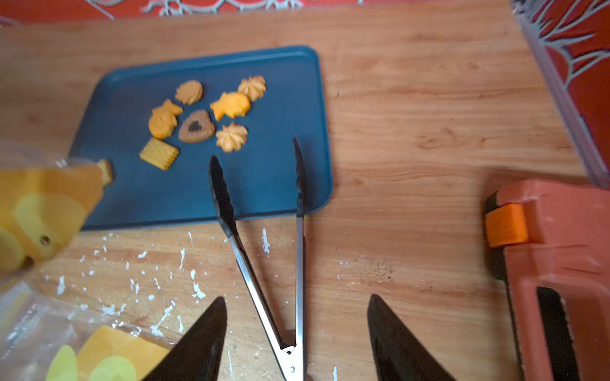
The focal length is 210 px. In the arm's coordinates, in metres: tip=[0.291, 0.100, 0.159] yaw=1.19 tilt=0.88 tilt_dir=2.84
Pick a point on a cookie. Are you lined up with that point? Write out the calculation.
Cookie: pixel (198, 129)
Where the gripper would land if it went straight down: (312, 295)
Error right in the picture ~ -0.160 m
Error up in the picture ~ 0.201 m
Picture right, in the arm's axes = (cos(yaw), sin(yaw)) = (cos(1.19), sin(1.19)) = (0.372, 0.928)
Picture up, in the arm's axes = (-sin(yaw), cos(yaw)) = (-0.928, 0.372)
Move = error right * picture right + error up * picture up = -0.160 * (0.372, 0.928) + 0.201 * (-0.928, 0.372) = (-0.246, -0.074) m
Target = tip + move = (0.291, 0.100) + (-0.246, -0.074) = (0.045, 0.026) m
Length of the move = sqrt((-0.246)**2 + (-0.074)**2) = 0.257 m
Lined up (within 0.02 m)? 0.257 >= 0.02, so no
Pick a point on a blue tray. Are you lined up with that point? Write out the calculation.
Blue tray: pixel (151, 196)
Where the gripper would land if it went straight down: (312, 295)
Error right in the picture ~ -0.214 m
Error up in the picture ~ 0.109 m
Picture right, in the arm's axes = (cos(yaw), sin(yaw)) = (cos(1.19), sin(1.19)) = (0.372, 0.928)
Picture up, in the arm's axes = (-sin(yaw), cos(yaw)) = (-0.928, 0.372)
Move = error right * picture right + error up * picture up = -0.214 * (0.372, 0.928) + 0.109 * (-0.928, 0.372) = (-0.181, -0.158) m
Target = tip + move = (0.291, 0.100) + (-0.181, -0.158) = (0.110, -0.058) m
Length of the move = sqrt((-0.181)**2 + (-0.158)**2) = 0.240 m
Lined up (within 0.02 m)? 0.240 >= 0.02, so no
